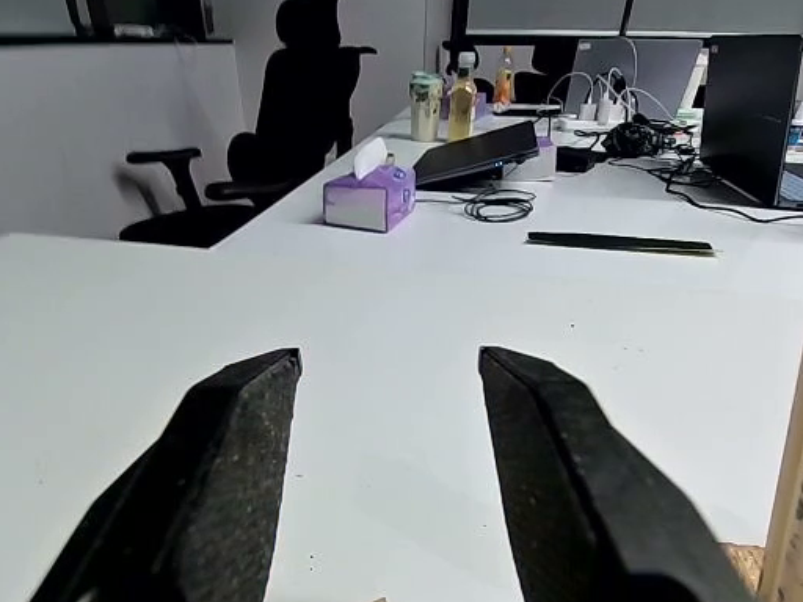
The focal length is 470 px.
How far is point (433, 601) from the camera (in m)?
0.208
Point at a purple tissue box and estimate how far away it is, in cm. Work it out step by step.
Location: (372, 204)
Edge pixels: (323, 198), (414, 198)
Size in pixels = 414 - 323 = 91 px
Real size: about 12.9 cm
Depth = focal length * real size / size in pixels = 470 * 12.9 / 91 = 66.6 cm
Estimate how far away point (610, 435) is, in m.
0.064
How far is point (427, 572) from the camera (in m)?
0.219
